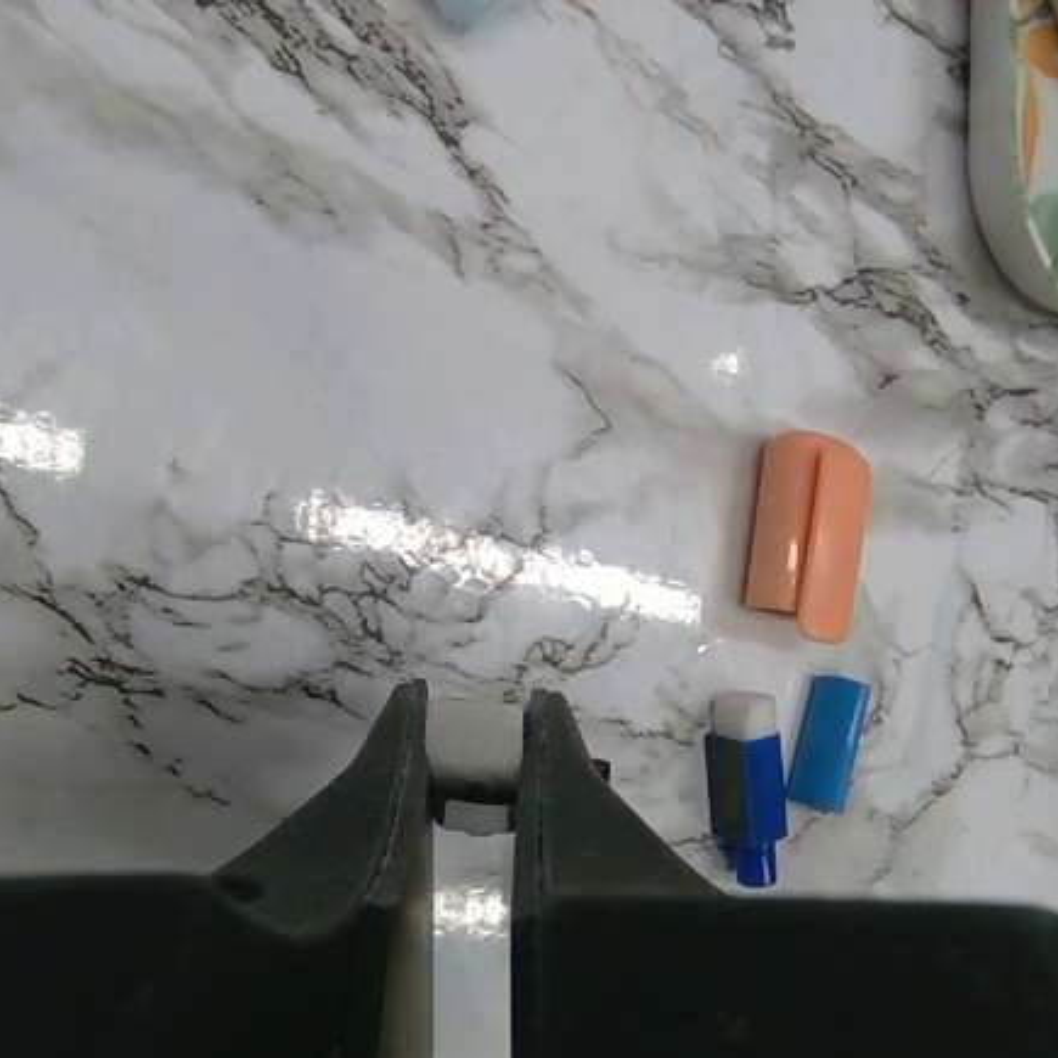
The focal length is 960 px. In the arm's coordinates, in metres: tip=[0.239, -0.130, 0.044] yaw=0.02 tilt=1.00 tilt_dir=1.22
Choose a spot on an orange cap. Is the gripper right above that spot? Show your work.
Orange cap: pixel (818, 485)
Where the gripper would land: (415, 701)
Gap right in the image: about 0.082 m
Gap up in the image: about 0.042 m
Image right, in the arm's axes = (cos(yaw), sin(yaw)) = (cos(0.02), sin(0.02)) = (1.000, 0.020)
Image up, in the arm's axes = (-sin(yaw), cos(yaw)) = (-0.020, 1.000)
Move = gap right * image right + gap up * image up = 0.082 * (1.000, 0.020) + 0.042 * (-0.020, 1.000) = (0.081, 0.044) m
Target = tip + move = (0.239, -0.130) + (0.081, 0.044) = (0.320, -0.086) m
Distance to move = sqrt(0.081^2 + 0.044^2) = 0.092 m
Lined up (within 0.02 m)? 0.092 >= 0.02, so no
